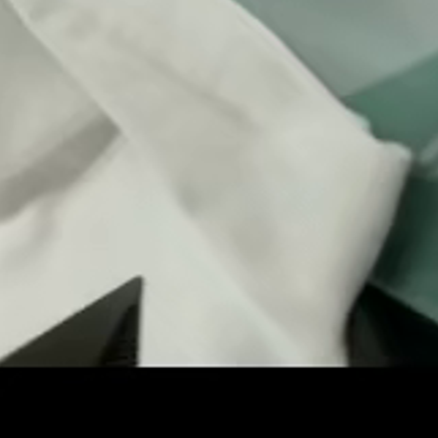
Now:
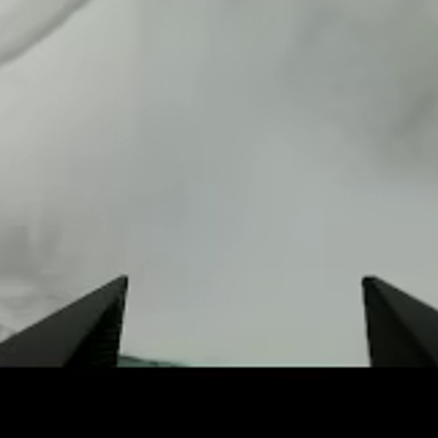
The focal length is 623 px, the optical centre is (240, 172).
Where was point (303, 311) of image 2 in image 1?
out of view
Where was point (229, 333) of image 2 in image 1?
out of view
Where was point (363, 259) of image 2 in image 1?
out of view
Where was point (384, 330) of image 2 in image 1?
on the gripper
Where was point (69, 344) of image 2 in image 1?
on the gripper
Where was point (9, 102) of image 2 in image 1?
out of view
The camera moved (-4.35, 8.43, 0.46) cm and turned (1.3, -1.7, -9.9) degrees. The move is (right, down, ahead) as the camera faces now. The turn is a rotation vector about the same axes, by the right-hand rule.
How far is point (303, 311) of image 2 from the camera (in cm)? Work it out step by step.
Same point in image 1: out of view, so can't triangulate
Depth by eye ≈ 27.6 cm
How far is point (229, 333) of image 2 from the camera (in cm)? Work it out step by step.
Same point in image 1: out of view, so can't triangulate
Depth by eye ≈ 31.6 cm
